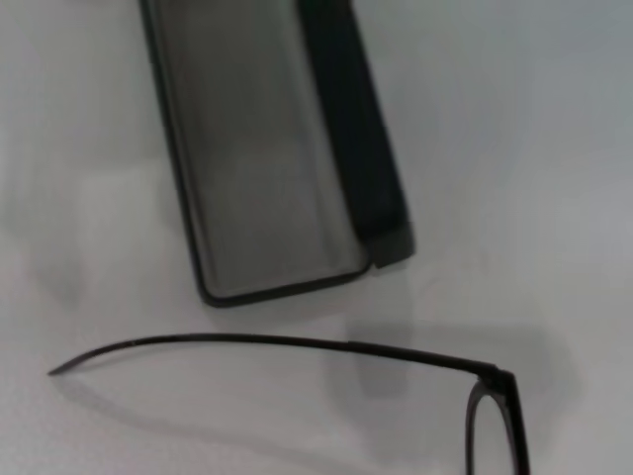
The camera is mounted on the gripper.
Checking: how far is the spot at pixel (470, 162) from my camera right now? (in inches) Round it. Close to 12 inches.
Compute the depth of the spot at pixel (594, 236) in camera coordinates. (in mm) I'd estimate 311 millimetres.
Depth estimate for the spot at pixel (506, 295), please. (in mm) 285 millimetres from the camera.
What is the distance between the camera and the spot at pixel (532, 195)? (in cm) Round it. The spot at pixel (532, 195) sits about 31 centimetres away.
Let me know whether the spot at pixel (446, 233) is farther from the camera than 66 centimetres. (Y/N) N
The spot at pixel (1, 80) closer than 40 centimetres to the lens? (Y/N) Y
